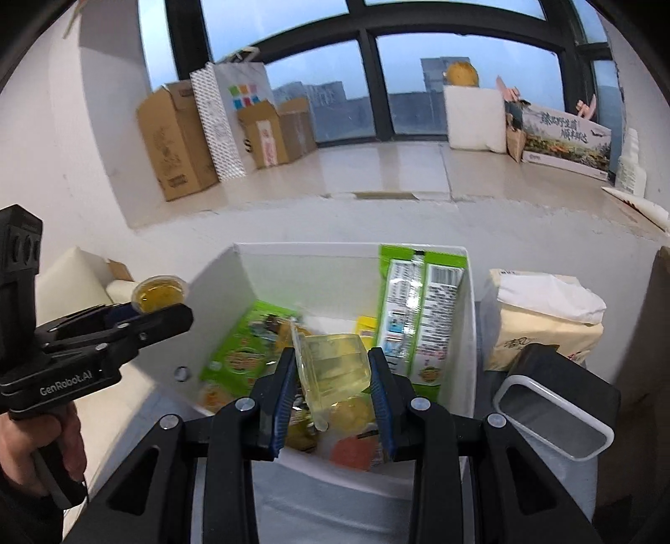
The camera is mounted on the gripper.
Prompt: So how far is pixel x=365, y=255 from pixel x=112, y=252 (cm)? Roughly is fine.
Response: 115 centimetres

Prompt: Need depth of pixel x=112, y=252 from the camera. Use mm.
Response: 819 millimetres

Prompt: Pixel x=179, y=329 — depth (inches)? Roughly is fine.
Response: 6 inches

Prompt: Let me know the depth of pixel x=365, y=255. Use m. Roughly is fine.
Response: 0.26 metres

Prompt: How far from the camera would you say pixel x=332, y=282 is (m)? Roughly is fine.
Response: 0.30 metres

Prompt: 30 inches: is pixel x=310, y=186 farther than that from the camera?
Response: no

